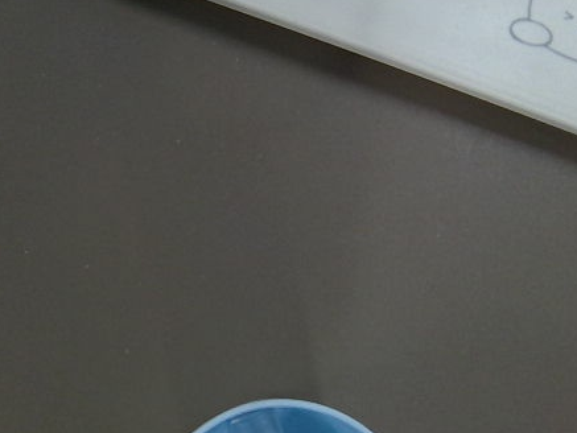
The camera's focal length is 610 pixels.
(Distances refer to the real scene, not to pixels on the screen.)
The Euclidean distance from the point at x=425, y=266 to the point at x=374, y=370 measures 2.0 inches.
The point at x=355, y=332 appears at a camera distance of 10.1 inches.
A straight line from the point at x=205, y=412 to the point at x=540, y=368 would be 5.6 inches long.
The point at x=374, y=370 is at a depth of 10.0 inches.
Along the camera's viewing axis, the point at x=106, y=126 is 10.4 inches out.
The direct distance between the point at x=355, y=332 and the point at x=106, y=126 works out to 5.5 inches.
